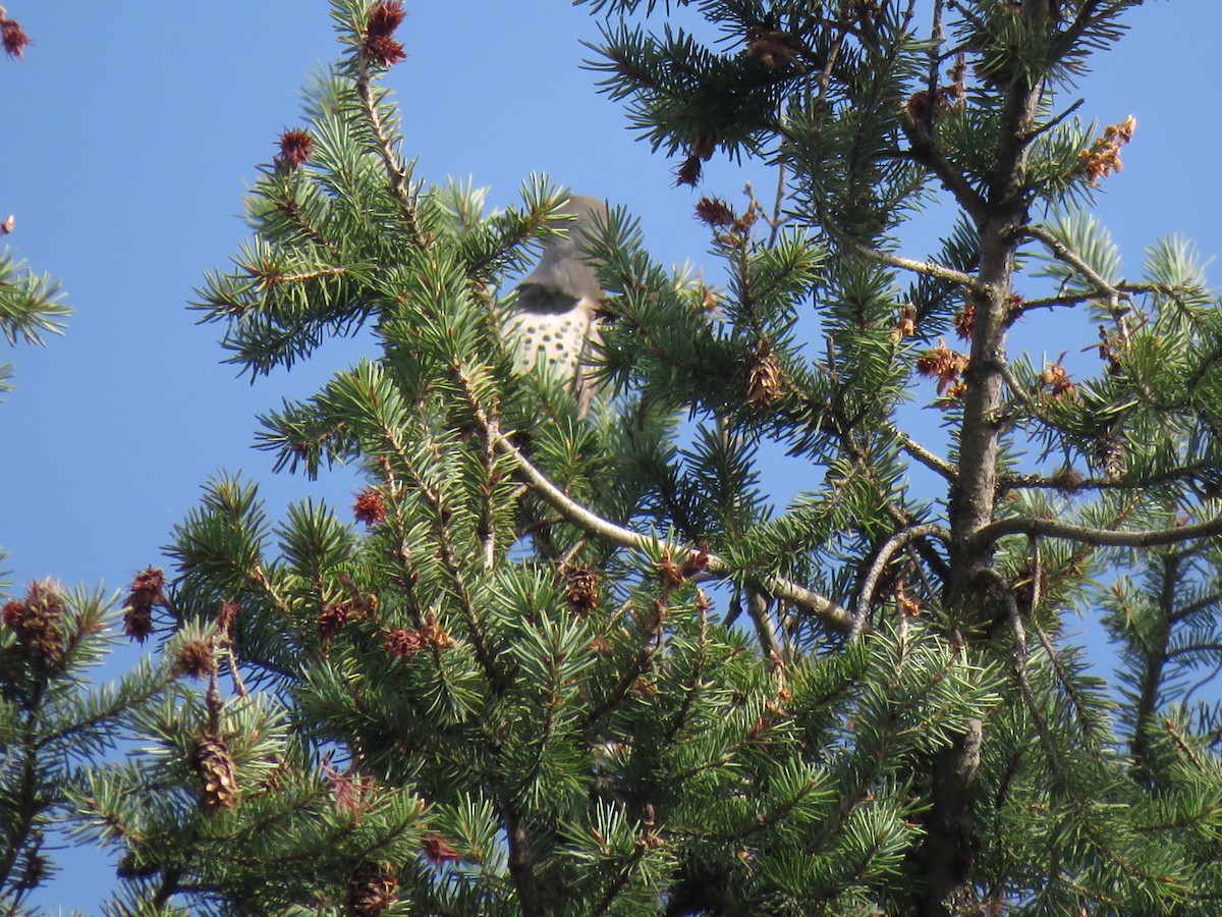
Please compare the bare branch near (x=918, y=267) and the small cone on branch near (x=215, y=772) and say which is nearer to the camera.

the small cone on branch

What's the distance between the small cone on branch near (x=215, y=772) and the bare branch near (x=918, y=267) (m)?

0.75 m

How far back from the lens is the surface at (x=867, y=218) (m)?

1.83 m

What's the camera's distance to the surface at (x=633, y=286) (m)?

1.88 m

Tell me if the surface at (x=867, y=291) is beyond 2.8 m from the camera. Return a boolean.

false

